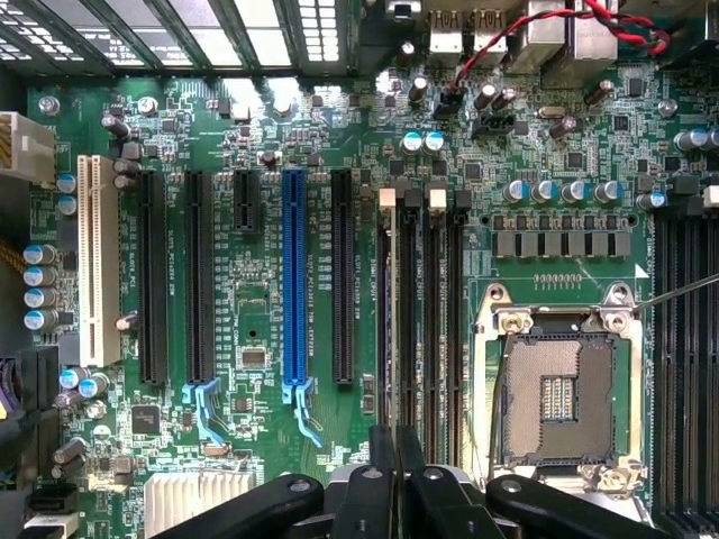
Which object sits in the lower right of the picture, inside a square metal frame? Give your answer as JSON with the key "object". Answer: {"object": "CPU socket"}
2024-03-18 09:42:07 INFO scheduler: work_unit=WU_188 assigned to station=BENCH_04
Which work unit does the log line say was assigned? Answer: The log line says work unit WU_188 was assigned.
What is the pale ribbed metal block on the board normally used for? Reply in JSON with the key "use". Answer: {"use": "drawing heat away from a chip"}
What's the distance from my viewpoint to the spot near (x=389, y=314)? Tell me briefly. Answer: I'd estimate 19.3 centimetres.
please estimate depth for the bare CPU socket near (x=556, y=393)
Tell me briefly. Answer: The depth is 19.6 centimetres.
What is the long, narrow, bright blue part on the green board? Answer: A PCIe expansion slot
